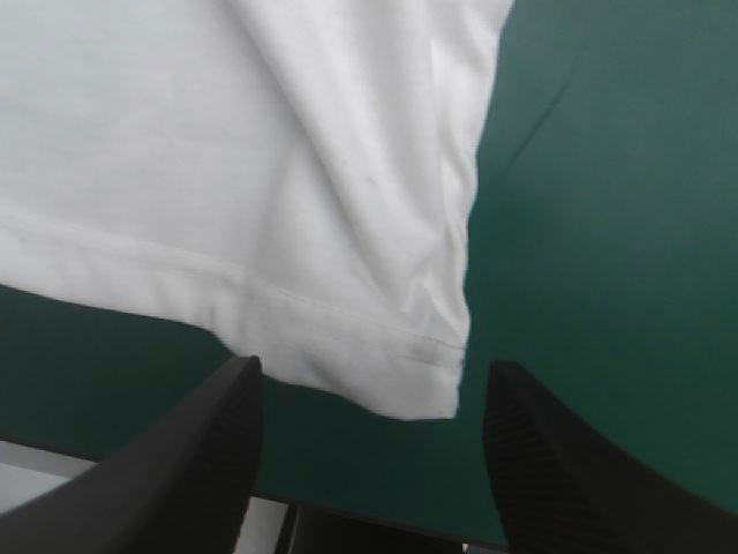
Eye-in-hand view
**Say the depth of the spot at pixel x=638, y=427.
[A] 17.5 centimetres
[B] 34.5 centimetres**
[A]

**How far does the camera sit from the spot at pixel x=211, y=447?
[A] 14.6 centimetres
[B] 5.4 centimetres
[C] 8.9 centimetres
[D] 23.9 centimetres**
[C]

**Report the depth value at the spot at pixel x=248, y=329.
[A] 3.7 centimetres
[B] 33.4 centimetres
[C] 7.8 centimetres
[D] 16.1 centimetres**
[D]

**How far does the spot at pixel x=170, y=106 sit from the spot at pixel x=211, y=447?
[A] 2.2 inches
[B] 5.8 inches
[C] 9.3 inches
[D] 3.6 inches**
[D]

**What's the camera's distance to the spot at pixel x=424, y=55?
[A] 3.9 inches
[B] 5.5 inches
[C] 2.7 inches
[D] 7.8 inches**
[B]

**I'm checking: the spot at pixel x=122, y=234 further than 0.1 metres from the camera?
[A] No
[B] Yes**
[B]

